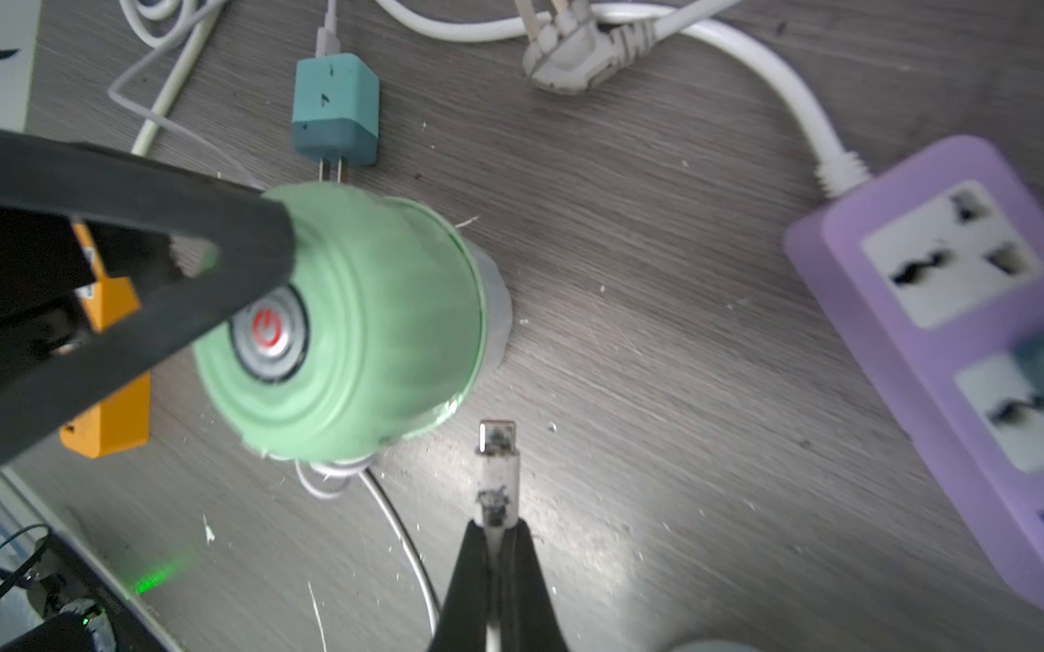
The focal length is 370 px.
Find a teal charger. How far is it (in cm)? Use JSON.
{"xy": [335, 132], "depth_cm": 19.1}
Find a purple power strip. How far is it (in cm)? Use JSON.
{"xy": [915, 259], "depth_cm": 11.9}
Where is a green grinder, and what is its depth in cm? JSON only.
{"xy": [342, 365], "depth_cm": 8.8}
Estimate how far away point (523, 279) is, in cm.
19.2
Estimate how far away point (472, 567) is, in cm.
7.4
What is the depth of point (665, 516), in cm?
17.6
